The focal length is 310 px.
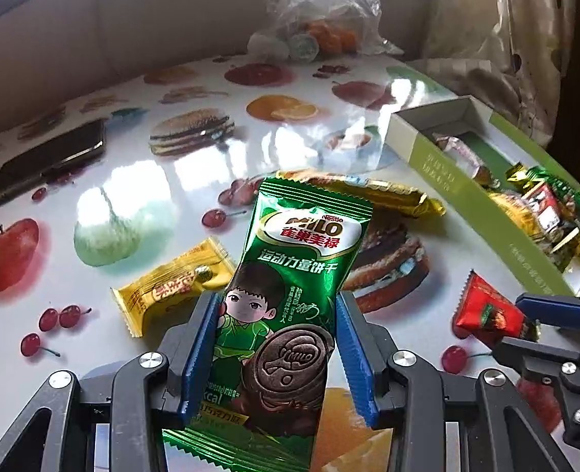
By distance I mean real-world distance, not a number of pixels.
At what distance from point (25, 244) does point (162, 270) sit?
162 mm

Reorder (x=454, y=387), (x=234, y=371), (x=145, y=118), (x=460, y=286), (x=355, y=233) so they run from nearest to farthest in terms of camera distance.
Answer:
(x=454, y=387), (x=234, y=371), (x=355, y=233), (x=460, y=286), (x=145, y=118)

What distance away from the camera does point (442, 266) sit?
0.21m

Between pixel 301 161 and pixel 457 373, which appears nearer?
pixel 457 373

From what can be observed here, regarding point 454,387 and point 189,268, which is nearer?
point 454,387

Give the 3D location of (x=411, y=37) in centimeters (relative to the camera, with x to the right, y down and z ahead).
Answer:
(30.3, -47.5, 60.9)

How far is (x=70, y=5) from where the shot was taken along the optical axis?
295 mm

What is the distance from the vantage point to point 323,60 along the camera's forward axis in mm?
442

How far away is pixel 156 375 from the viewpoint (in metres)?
0.07

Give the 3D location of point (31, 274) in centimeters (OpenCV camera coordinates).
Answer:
(-20.9, 3.5, 19.1)

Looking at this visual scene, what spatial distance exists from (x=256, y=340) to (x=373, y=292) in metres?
0.11

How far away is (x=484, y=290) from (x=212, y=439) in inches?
6.05

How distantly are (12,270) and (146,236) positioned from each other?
0.14 metres

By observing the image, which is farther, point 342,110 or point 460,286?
point 342,110

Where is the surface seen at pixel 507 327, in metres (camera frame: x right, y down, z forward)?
(0.116, 0.050, 0.134)

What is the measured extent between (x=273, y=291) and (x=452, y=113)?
327 millimetres

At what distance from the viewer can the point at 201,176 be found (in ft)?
0.86

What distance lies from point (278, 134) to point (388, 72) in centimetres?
25.0

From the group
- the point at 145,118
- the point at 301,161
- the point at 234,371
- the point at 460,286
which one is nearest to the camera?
the point at 234,371

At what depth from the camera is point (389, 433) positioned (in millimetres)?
142

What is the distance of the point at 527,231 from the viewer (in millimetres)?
192

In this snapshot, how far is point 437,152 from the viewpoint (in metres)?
0.24

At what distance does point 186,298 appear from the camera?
180 millimetres
